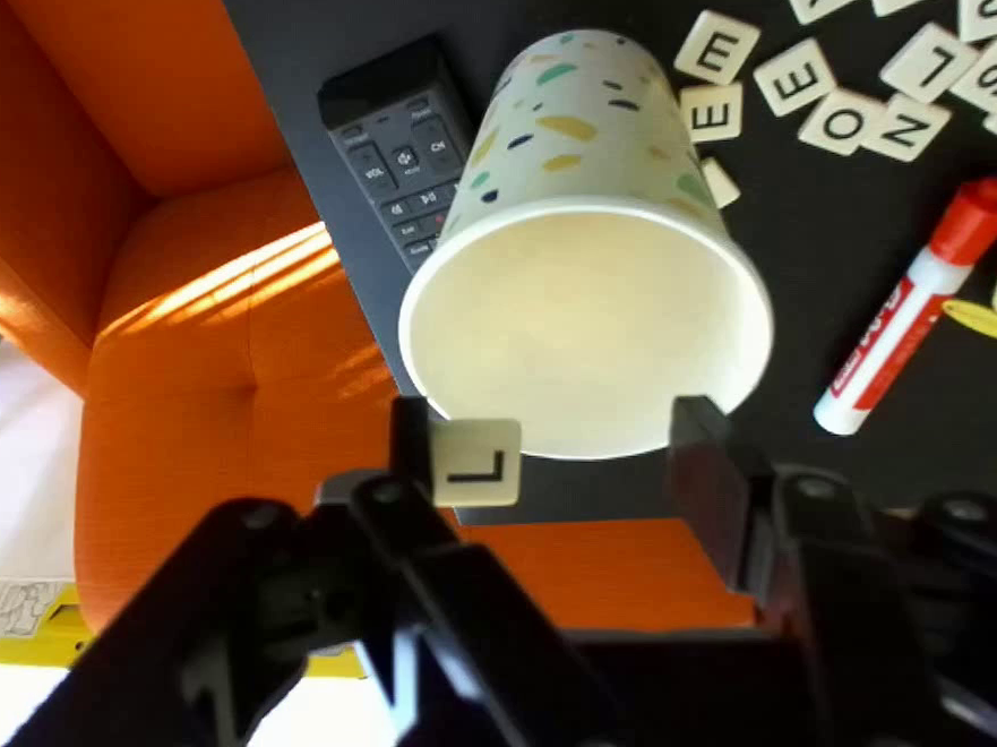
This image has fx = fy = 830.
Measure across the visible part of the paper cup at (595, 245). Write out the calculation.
Real span ≈ 8.0 cm
Edges: (399, 338), (709, 192)
Span in pixels = √((709 - 399)² + (338 - 192)²) = 343 px
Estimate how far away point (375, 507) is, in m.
0.12
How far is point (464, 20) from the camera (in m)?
0.26
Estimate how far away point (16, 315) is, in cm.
79.0
